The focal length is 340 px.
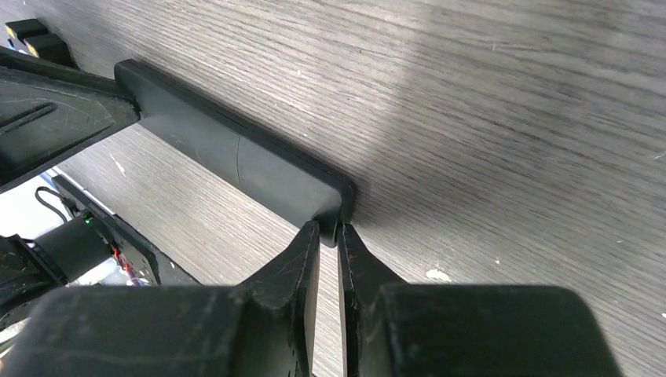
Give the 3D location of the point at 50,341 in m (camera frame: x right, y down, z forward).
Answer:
(-0.026, 0.014, 0.031)

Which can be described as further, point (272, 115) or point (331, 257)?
point (331, 257)

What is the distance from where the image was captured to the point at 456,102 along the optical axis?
0.320 feet

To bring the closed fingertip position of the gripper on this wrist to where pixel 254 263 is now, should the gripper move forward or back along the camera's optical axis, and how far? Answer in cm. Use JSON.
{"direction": "forward", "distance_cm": 8.6}

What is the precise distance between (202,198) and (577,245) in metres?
0.208

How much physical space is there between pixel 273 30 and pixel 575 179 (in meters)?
0.107

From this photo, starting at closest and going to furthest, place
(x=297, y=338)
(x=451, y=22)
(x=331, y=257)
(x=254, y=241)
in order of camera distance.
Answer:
1. (x=297, y=338)
2. (x=451, y=22)
3. (x=331, y=257)
4. (x=254, y=241)

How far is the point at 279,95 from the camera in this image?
13.7cm

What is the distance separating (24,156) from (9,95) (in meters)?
0.031

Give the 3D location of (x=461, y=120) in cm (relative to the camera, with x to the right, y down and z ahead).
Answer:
(3.7, -2.0, 10.0)

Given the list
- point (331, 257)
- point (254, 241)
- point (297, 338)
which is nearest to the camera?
point (297, 338)

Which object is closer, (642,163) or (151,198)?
(642,163)

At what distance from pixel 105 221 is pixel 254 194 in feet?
1.064

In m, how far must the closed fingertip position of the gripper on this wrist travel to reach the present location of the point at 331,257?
0.032

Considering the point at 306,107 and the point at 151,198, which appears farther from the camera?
the point at 151,198

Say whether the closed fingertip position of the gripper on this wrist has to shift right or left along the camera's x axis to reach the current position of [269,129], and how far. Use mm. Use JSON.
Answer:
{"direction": "left", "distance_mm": 26}

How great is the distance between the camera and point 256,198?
166 mm

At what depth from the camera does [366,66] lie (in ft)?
0.355

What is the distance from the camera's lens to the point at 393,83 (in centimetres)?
10.6

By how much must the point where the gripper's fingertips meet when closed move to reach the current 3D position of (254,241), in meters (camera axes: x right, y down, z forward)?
(-0.049, 0.016, 0.068)

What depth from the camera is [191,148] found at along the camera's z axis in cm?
17.8

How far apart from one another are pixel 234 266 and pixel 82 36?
0.181m

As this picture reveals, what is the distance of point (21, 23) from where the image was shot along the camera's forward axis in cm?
22.6

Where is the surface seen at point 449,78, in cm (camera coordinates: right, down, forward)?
(3.2, -3.1, 9.5)

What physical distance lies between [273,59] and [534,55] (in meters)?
0.088

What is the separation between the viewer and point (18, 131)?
16.0cm

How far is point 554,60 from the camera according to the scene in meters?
0.079
